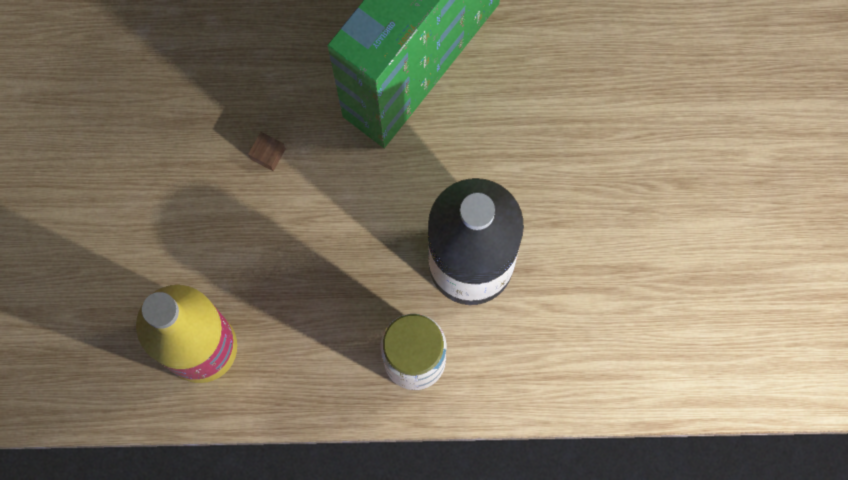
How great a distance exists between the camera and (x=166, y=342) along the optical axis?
1.761 m

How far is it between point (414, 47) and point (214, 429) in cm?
46.4

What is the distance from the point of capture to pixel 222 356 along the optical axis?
1.896 m

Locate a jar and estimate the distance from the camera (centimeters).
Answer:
[414,351], 183.5 centimeters

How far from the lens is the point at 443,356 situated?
185.3 centimetres

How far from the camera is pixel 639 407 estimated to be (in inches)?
77.70

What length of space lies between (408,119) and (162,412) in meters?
0.396

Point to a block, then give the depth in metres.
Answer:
(267, 151), 1.991 metres

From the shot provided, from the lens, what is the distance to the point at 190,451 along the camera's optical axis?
8.517ft

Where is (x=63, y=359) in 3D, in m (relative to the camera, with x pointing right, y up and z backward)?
(-0.371, -0.123, -1.985)

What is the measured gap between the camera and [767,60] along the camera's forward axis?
2032mm

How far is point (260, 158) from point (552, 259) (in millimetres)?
319

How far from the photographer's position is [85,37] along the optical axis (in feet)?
6.693

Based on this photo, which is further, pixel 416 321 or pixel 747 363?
pixel 747 363

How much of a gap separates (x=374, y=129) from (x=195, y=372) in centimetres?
30.6

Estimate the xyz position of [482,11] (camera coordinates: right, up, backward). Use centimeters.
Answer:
(6.0, 23.4, -198.0)

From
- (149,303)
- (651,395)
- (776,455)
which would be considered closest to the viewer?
(149,303)

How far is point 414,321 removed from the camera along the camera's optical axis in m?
1.839

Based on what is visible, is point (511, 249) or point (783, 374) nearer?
point (511, 249)
